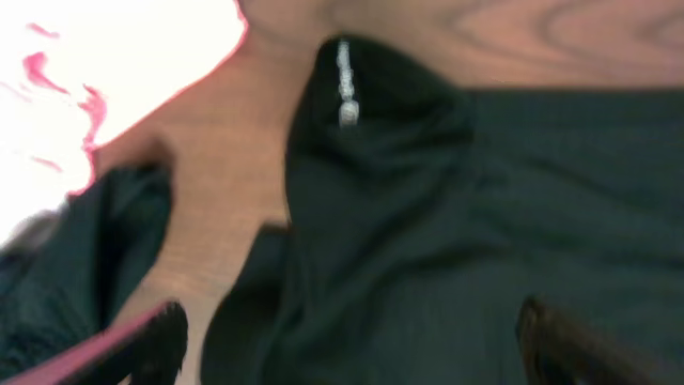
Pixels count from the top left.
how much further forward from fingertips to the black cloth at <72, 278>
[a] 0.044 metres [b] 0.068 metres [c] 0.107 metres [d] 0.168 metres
[c]

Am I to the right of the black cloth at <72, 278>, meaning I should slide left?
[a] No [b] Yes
[b]

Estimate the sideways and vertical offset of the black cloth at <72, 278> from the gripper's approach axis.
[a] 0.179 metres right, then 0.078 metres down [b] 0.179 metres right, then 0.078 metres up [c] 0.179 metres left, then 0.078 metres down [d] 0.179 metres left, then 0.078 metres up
[c]

